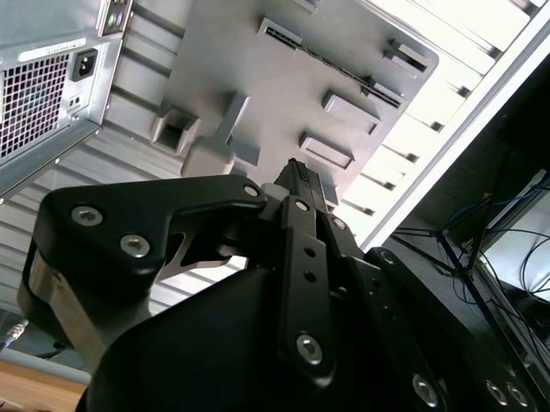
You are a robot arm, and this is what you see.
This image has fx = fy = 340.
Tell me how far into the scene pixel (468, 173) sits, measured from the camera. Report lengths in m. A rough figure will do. 1.25 m.
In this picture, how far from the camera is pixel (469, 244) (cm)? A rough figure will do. 133 cm.
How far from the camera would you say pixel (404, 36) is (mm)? 299 mm.
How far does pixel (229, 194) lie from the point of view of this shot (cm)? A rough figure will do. 11 cm.
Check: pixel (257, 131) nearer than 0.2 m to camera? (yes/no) No.
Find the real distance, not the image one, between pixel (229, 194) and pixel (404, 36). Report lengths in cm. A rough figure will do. 27 cm.
